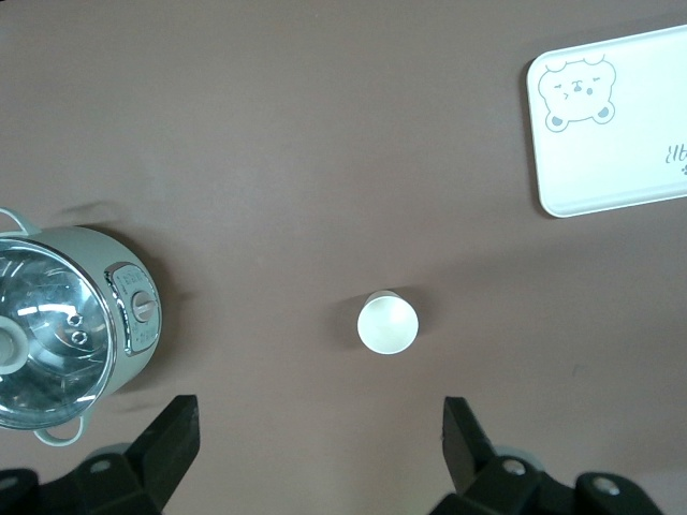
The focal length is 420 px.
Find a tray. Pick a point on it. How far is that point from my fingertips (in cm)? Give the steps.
Where the fingertips would meet: pixel (320, 419), depth ≈ 16.4 cm
Tray: pixel (607, 99), depth ≈ 55.9 cm
Forward = object depth − fingertip depth = 55.9 − 16.4 = 39.5 cm
Right of the fingertips ≈ 36.3 cm
Down from the fingertips ≈ -28.3 cm
Total distance = √(forward² + right² + down²) = √(39.5² + 36.3² + (-28.3)²) = 60.7 cm
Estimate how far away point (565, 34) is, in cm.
55.1
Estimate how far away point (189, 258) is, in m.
0.613
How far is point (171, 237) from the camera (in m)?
0.610
